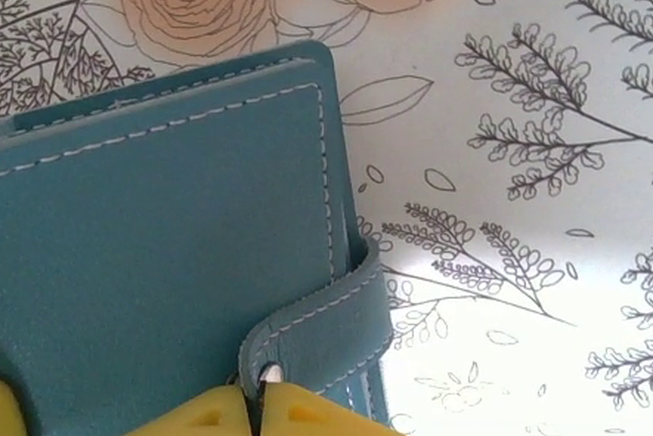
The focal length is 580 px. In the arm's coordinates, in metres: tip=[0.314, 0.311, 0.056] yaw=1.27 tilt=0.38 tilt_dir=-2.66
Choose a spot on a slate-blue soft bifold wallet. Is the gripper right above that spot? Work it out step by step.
Slate-blue soft bifold wallet: pixel (115, 253)
Spot straight below the gripper: (301, 316)
Offset right in the picture ≈ -0.017 m
Offset up in the picture ≈ 0.029 m
Picture right, in the arm's axes = (cos(yaw), sin(yaw)) = (cos(1.27), sin(1.27)) = (0.296, 0.955)
Picture up, in the arm's axes = (-sin(yaw), cos(yaw)) = (-0.955, 0.296)
Move = offset right * picture right + offset up * picture up = -0.017 * (0.296, 0.955) + 0.029 * (-0.955, 0.296) = (-0.033, -0.008) m
New position = tip + move = (0.314, 0.311) + (-0.033, -0.008) = (0.281, 0.303) m
Length of the move = sqrt((-0.033)^2 + (-0.008)^2) = 0.034 m
Lined up (within 0.02 m)? 0.034 >= 0.02, so no
